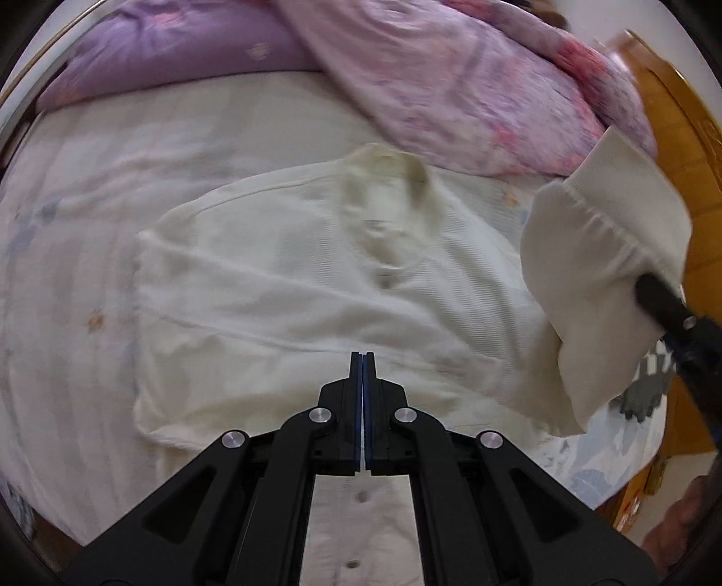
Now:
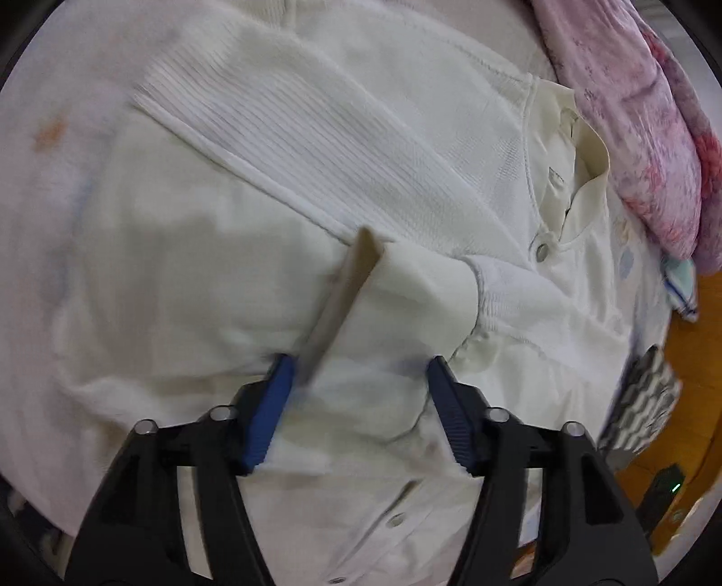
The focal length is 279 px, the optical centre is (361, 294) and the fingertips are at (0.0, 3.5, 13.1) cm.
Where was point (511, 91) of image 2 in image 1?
[316, 189]
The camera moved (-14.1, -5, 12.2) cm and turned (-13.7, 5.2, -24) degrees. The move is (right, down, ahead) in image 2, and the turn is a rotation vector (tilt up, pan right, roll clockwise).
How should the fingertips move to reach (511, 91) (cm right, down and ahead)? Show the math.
Match in image 1: (316, 189)
Lens distortion: too large to triangulate
Depth by eye ≈ 17.3 cm
Right of the camera ≈ 13.5 cm
Down from the camera ≈ -18.3 cm
From the fingertips = (right, down, depth) − fingertips = (13.5, -18.3, 17.3) − (0.0, 3.5, 13.1) = (13.5, -21.8, 4.2) cm
Between the fingers? no
